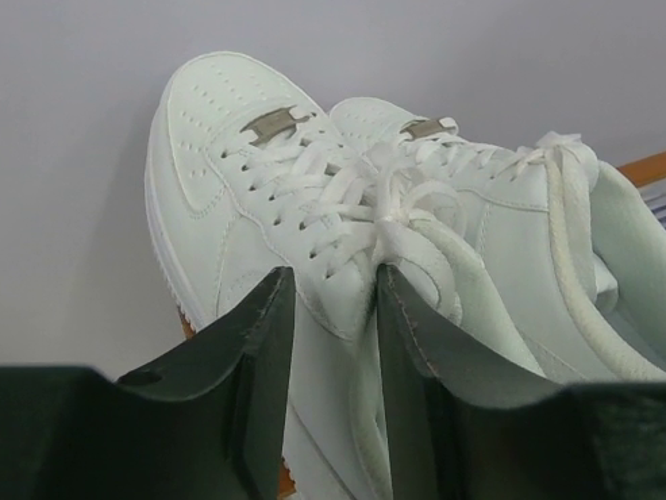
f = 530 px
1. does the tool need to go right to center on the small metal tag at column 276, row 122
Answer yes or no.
no
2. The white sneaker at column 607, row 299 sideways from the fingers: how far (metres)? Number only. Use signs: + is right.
+0.111
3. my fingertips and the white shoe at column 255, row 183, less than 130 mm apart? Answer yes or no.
yes
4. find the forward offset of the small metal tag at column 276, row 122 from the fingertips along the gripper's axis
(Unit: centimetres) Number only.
9.4
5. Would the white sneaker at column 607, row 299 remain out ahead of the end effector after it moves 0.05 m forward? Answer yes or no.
no
